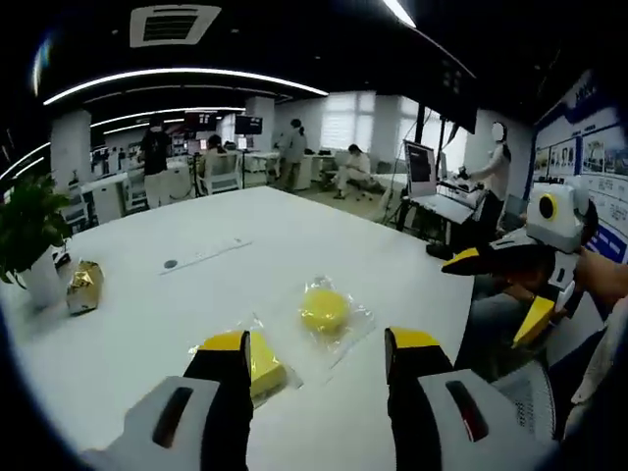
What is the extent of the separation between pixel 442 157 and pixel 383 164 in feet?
9.963

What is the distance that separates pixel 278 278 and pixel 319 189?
424.4cm

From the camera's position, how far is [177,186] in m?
2.377

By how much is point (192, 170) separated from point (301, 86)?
3.407 meters

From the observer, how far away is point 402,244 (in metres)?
0.641

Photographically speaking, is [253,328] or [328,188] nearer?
[253,328]

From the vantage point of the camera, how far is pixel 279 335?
305 mm

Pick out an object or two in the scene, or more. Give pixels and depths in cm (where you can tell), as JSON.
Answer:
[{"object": "white table", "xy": [295, 221], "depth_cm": 74.7}, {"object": "square block", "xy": [265, 365], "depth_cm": 21.3}, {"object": "potted plant", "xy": [26, 230]}, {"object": "round block", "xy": [323, 310], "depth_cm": 31.8}]

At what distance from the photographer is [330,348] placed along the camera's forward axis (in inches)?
11.34

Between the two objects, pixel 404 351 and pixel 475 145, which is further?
pixel 475 145

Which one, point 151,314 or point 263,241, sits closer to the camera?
point 151,314

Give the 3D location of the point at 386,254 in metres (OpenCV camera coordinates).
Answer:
(0.197, 0.053, 0.576)

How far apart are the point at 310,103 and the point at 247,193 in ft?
18.305

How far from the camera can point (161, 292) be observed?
337 millimetres

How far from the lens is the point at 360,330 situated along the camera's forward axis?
12.82 inches

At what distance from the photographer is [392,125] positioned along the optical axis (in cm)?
405.3

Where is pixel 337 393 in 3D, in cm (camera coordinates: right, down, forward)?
(2.5, 21.0, 21.7)

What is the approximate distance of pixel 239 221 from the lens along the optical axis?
0.710 metres
